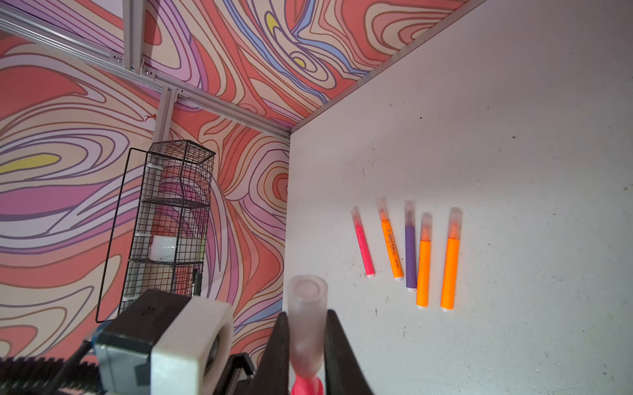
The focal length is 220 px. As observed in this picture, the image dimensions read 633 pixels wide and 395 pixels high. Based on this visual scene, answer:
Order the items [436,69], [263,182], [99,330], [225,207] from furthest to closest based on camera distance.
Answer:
[263,182] → [225,207] → [436,69] → [99,330]

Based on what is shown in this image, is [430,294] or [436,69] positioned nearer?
[430,294]

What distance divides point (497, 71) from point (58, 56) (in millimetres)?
845

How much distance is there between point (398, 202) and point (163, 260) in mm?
461

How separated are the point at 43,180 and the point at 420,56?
782mm

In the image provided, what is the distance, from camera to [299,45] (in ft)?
1.62

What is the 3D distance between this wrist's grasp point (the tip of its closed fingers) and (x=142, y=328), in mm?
65

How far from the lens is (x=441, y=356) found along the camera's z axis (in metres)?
0.32

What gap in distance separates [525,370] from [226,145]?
74.0cm

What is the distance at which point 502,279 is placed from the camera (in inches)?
11.02

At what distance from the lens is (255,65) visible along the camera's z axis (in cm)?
55.3

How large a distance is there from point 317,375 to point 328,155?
55.8 centimetres

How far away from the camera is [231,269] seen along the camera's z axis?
2.132 feet

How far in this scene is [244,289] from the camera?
2.178 ft

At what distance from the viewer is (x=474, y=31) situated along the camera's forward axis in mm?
352

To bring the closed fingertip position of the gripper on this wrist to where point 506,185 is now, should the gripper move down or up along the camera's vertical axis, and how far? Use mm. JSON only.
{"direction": "up", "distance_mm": 65}

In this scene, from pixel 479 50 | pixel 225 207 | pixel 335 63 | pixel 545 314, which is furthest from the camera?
pixel 225 207

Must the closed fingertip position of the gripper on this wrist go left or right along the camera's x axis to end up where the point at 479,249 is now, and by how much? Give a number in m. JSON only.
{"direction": "right", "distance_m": 0.243}

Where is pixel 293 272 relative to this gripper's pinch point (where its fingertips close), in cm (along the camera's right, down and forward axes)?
(-2.9, 15.3, 54.5)

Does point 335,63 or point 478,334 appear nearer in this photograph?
point 478,334

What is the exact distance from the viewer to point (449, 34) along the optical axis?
385mm

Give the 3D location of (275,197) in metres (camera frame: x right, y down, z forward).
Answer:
(-0.096, 0.004, 0.768)

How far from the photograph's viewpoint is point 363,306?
434mm

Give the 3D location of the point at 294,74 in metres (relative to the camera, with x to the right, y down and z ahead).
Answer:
(-0.024, -0.297, 0.574)

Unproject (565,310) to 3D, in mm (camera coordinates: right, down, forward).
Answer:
(281, 114, 237)

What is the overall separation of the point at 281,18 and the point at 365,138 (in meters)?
0.28

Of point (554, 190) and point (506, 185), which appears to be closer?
point (554, 190)
